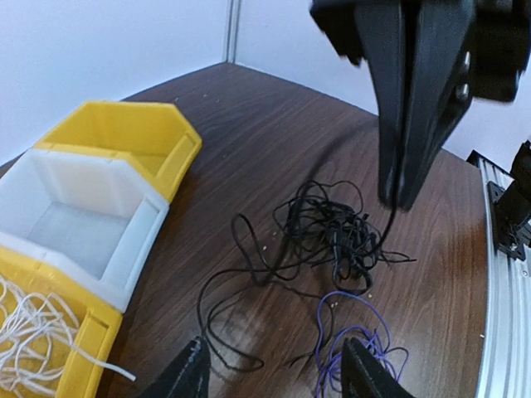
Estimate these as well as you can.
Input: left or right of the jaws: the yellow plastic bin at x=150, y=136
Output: left
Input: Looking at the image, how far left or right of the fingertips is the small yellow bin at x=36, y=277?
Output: left: 17.2 cm
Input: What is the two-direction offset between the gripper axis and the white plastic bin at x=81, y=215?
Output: left: 22.4 cm and down: 3.3 cm
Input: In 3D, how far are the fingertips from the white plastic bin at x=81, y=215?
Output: 28.9 cm
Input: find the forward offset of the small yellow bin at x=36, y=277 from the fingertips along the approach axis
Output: 4.8 cm
